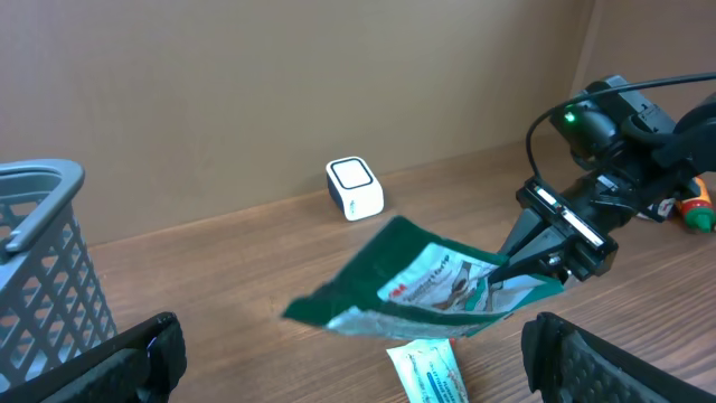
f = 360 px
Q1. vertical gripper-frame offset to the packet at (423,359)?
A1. 30.1 centimetres down

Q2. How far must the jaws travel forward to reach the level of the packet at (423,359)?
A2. roughly 24.6 centimetres

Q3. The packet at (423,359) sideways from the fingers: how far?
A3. 8.0 centimetres to the right

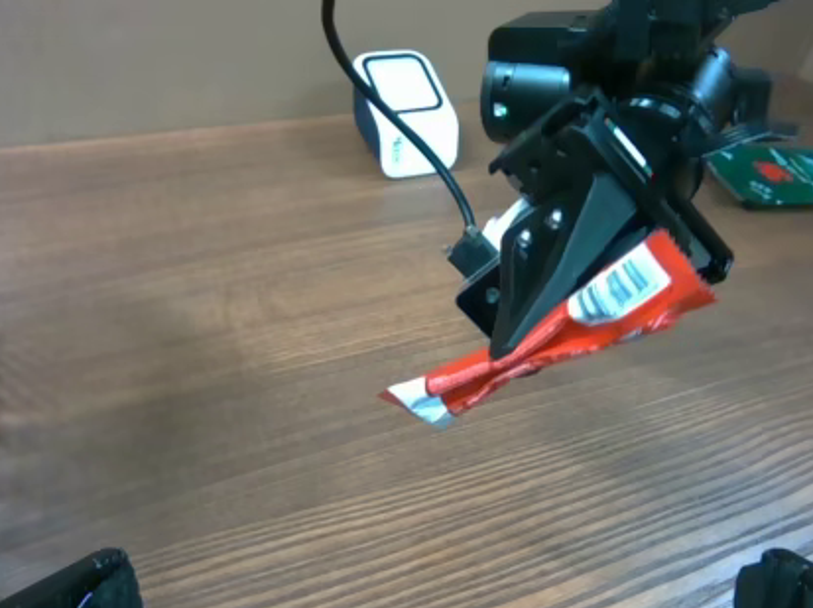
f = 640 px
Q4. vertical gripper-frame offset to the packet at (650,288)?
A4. 0.2 centimetres up

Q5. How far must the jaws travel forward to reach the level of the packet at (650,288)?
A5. roughly 12.2 centimetres

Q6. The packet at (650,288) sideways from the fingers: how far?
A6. 6.5 centimetres to the right

